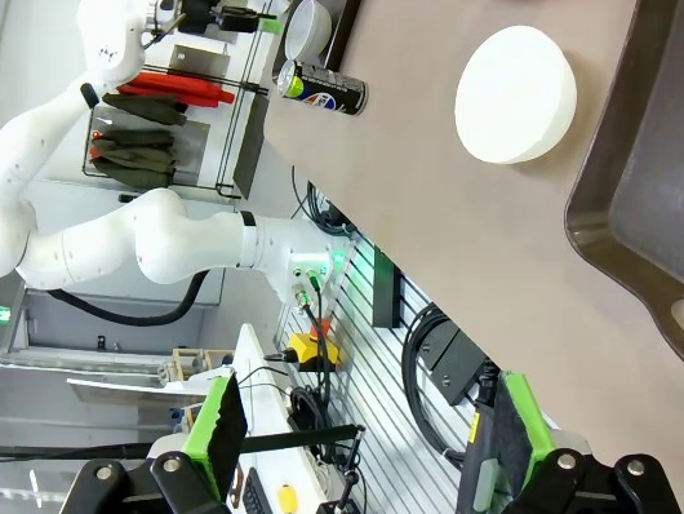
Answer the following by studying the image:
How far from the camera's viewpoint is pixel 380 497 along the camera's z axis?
29.55 inches

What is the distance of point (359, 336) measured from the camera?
856mm

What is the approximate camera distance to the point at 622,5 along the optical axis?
280mm

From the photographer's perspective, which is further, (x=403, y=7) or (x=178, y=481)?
(x=403, y=7)

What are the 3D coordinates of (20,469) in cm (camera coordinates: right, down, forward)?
(-283.3, 184.3, 310.9)

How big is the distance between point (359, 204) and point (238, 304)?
3609 mm

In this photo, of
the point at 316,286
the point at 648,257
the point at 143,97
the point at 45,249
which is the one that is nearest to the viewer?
the point at 648,257

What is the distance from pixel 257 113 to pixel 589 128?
3.680 m

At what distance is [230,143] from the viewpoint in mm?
3851

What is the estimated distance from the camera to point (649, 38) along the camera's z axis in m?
0.249

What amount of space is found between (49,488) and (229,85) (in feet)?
12.294

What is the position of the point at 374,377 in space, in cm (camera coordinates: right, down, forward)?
(5.7, 21.1, 80.0)

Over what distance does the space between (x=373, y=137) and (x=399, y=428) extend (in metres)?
0.456

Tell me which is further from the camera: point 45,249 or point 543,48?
point 45,249

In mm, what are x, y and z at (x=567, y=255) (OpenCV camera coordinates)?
(171, -1, 329)

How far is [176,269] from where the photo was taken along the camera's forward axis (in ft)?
2.678

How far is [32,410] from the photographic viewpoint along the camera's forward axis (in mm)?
3375

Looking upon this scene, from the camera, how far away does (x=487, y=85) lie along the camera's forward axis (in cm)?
34.9

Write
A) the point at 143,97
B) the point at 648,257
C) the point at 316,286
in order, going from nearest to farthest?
1. the point at 648,257
2. the point at 316,286
3. the point at 143,97

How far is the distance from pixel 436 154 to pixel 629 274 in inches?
10.34

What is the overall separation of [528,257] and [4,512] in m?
4.284

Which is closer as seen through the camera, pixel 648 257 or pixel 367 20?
pixel 648 257

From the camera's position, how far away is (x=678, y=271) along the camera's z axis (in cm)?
24.4
